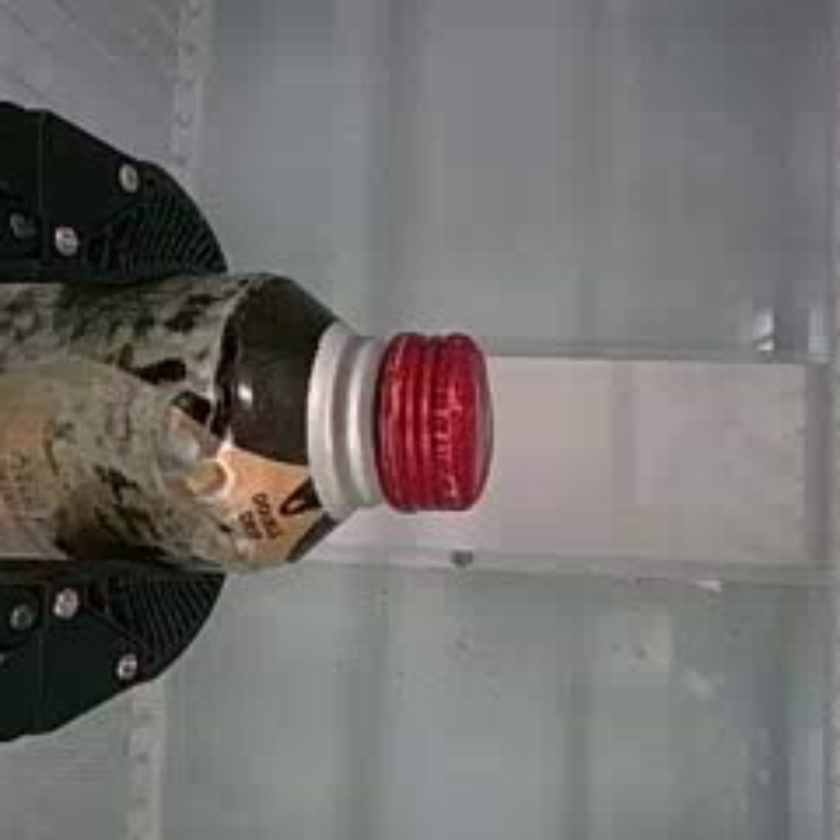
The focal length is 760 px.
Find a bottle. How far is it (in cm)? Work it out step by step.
Pixel: (166, 421)
Edges: (163, 281), (172, 561)
Span in pixels = sqrt((172 - 163)^2 + (561 - 281)^2) = 280 px
True span ≈ 5.5 cm
Distance from the camera = focal length * true span / span in pixels = 760 * 5.5 / 280 = 14.9 cm
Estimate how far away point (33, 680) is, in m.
0.121
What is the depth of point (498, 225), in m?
0.332
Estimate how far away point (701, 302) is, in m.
0.319
